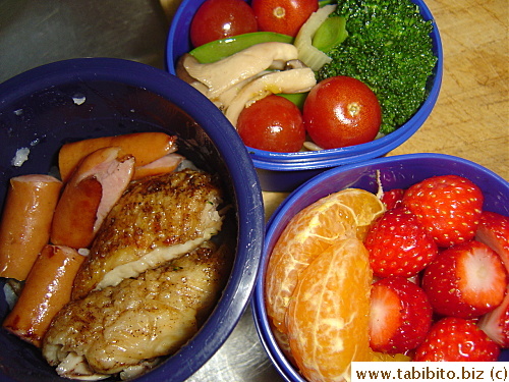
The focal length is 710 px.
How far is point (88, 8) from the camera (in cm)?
36.2
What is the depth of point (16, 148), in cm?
25.4
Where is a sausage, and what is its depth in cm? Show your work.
Location: (125, 142)
Endpoints: (58, 157), (175, 141)
Size in pixels = sqrt((175 - 58)**2 + (157 - 141)**2) = 118 px
True size ~ 4.3 cm
Distance from the camera = focal length * true size / size in pixels = 710 * 4.3 / 118 = 25.9 cm
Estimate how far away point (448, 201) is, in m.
0.269
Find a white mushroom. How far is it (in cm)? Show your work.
Location: (238, 65)
Endpoints: (191, 76), (296, 48)
Size in pixels = sqrt((296 - 191)**2 + (76 - 48)**2) = 109 px
True size ~ 4.6 cm
Distance from the camera = focal length * true size / size in pixels = 710 * 4.6 / 109 = 30.0 cm
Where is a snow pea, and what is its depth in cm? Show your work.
Location: (235, 45)
Endpoints: (190, 54), (291, 37)
Size in pixels = sqrt((291 - 190)**2 + (54 - 37)**2) = 102 px
True size ~ 4.5 cm
Distance from the camera = focal length * true size / size in pixels = 710 * 4.5 / 102 = 31.3 cm
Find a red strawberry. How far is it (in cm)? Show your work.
Location: (456, 342)
Endpoints: (422, 342), (499, 347)
Size in pixels = sqrt((499 - 422)**2 + (347 - 342)**2) = 77 px
True size ~ 2.8 cm
Distance from the camera = focal length * true size / size in pixels = 710 * 2.8 / 77 = 25.8 cm
